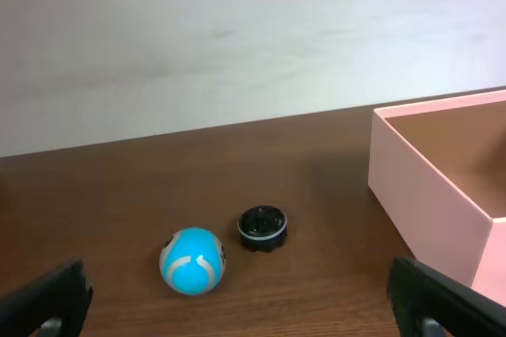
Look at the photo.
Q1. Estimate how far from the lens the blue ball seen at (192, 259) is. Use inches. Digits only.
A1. 10.6

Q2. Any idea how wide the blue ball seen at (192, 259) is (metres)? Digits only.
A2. 0.058

